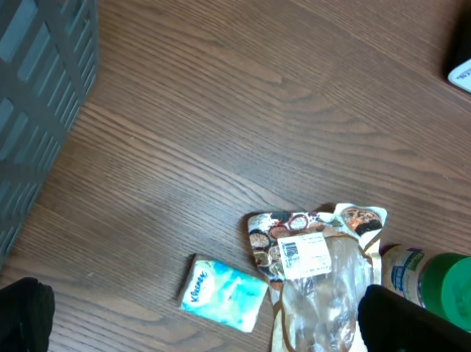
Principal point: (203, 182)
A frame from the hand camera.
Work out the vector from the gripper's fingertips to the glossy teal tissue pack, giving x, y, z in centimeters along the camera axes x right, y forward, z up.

2.0, 21.4, -7.1

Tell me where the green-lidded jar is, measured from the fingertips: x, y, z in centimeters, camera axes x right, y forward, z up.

22.0, 19.3, -5.5

